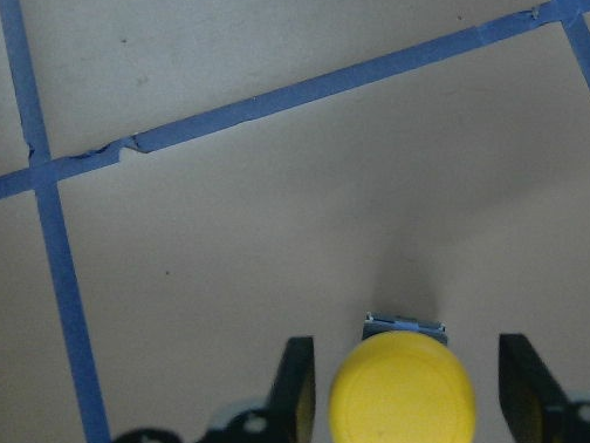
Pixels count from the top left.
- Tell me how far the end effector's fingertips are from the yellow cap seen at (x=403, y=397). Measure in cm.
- 2.0 cm
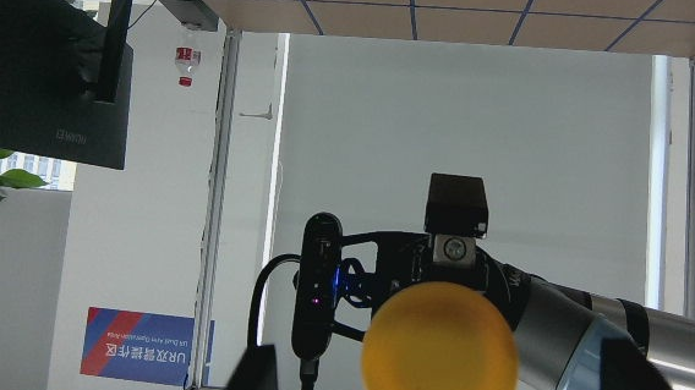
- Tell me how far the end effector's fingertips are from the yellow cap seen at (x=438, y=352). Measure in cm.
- 7.6 cm
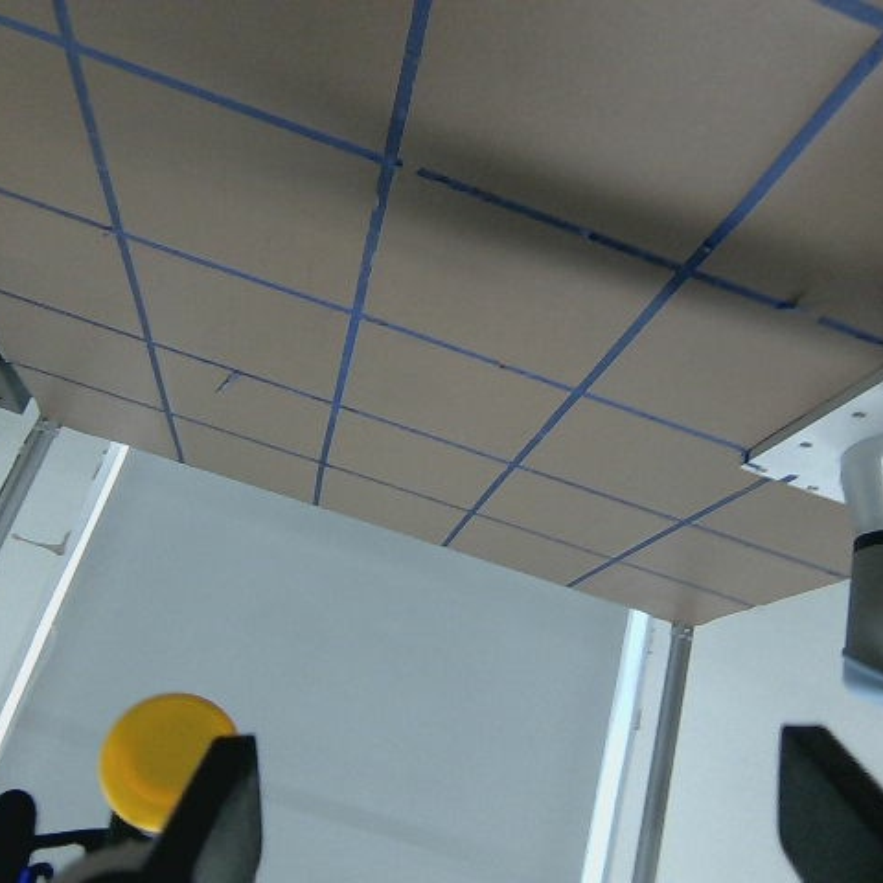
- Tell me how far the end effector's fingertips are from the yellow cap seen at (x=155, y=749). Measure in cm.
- 24.6 cm
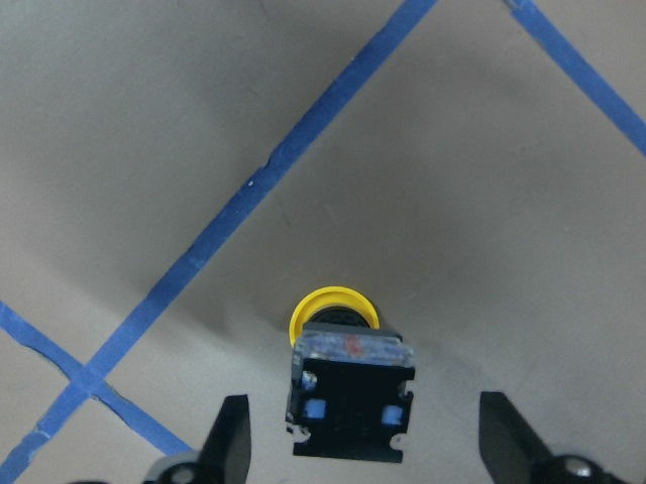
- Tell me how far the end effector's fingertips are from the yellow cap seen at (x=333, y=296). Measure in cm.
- 5.4 cm
